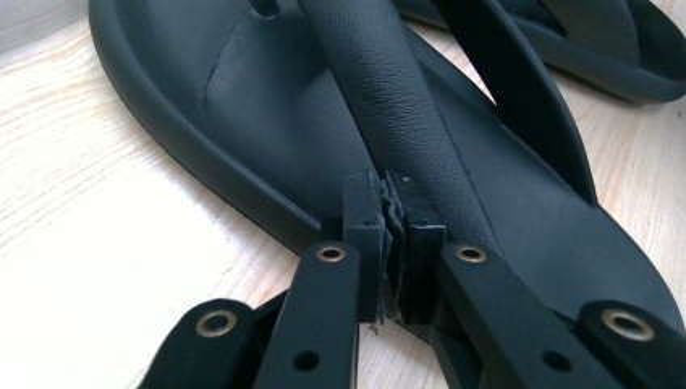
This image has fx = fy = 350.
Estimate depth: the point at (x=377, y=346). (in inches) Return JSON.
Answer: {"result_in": 5.1}
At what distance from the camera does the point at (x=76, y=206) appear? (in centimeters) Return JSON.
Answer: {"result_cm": 11.4}
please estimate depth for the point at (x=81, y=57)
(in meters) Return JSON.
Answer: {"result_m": 0.131}
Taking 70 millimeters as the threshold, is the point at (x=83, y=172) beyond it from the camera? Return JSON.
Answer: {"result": true}
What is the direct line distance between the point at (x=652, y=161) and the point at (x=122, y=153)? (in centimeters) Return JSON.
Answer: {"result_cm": 29.7}
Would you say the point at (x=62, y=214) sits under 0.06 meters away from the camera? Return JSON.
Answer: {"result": false}
